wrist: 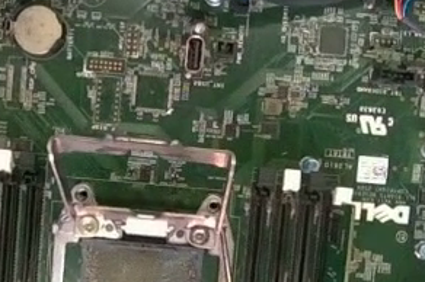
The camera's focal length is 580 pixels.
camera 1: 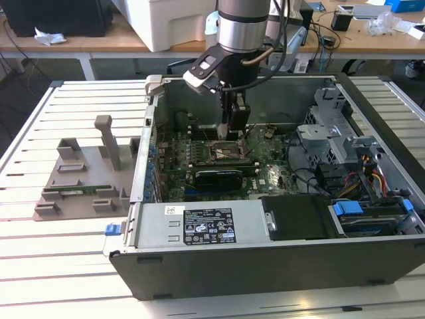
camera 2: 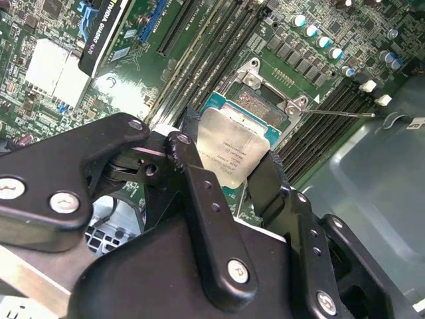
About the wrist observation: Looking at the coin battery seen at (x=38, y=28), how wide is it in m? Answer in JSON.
{"value_m": 0.020}
